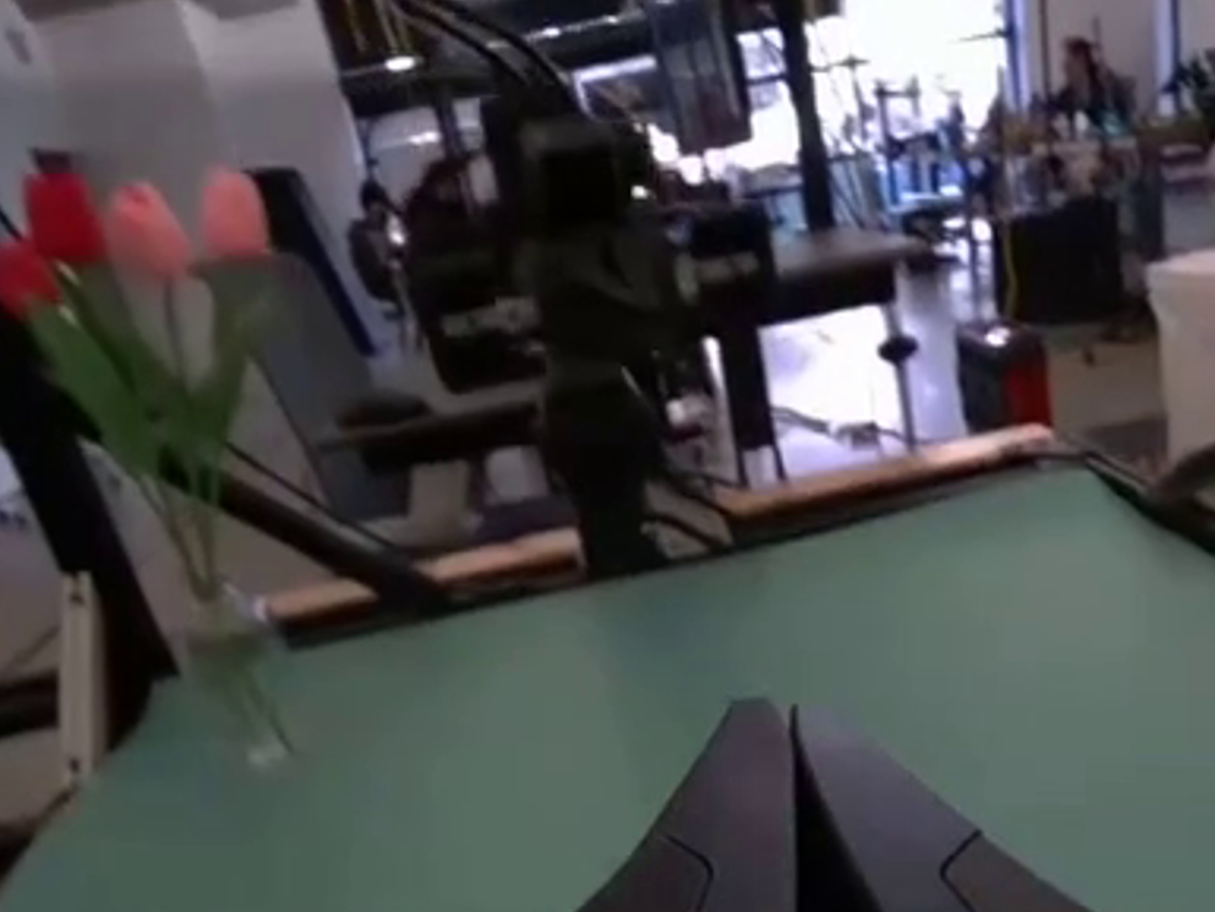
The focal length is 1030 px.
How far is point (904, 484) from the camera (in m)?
0.836
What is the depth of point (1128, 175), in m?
4.668
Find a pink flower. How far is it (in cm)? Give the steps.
Pixel: (146, 231)
Opposite edges: (149, 187), (149, 276)
Size in pixels = 276 - 187 = 89 px
True size ≈ 4.1 cm
Depth = focal length · true size / size in pixels = 1030 · 4.1 / 89 = 47.4 cm
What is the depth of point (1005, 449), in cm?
84.4
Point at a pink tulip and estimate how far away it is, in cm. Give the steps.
Pixel: (235, 216)
Opposite edges: (236, 171), (236, 257)
Size in pixels = 257 - 171 = 86 px
True size ≈ 4.5 cm
Depth = focal length · true size / size in pixels = 1030 · 4.5 / 86 = 53.9 cm
